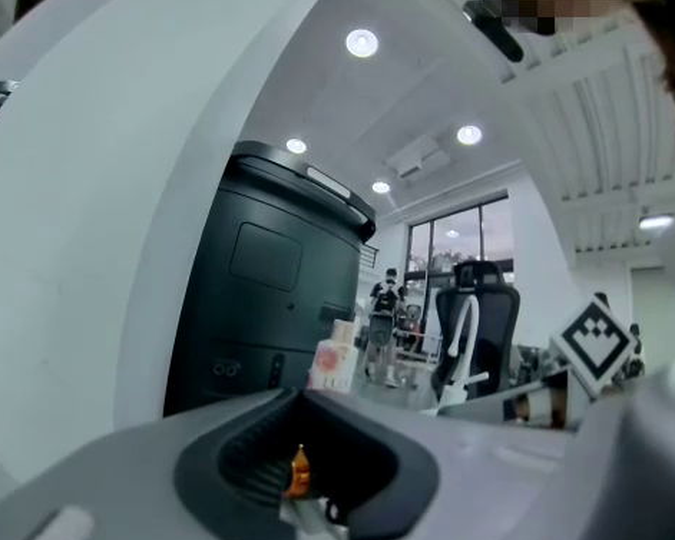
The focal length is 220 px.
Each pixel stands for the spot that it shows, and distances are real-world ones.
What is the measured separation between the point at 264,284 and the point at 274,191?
0.225 m

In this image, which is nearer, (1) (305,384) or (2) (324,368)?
(2) (324,368)

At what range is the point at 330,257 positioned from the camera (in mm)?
574

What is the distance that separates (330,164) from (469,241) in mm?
4399

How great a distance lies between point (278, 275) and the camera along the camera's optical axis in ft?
1.532

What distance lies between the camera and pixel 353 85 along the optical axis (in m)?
3.850

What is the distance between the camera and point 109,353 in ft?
0.264

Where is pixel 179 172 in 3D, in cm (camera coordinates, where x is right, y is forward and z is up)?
(-11.5, 12.8, 7.7)

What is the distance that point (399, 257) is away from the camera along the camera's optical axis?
7137mm

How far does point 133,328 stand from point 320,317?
447 mm

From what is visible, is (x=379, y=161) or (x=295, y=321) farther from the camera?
(x=379, y=161)

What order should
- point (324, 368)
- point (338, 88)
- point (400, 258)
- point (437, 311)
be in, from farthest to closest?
1. point (400, 258)
2. point (338, 88)
3. point (437, 311)
4. point (324, 368)

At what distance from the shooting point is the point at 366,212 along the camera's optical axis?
1.981ft

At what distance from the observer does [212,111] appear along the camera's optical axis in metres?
0.148

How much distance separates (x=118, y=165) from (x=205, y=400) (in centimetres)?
43.9

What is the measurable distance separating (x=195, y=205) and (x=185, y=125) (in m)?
0.116

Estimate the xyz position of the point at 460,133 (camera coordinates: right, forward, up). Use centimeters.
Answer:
(291.9, 437.5, 309.1)

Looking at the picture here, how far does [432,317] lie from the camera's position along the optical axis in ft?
19.252

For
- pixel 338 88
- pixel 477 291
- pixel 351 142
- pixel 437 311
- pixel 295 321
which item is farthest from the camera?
pixel 351 142

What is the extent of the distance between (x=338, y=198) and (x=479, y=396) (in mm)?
1151

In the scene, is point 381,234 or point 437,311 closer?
point 437,311

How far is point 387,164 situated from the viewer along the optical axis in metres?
5.720

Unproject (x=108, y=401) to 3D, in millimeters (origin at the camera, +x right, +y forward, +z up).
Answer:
(-141, 74, -84)
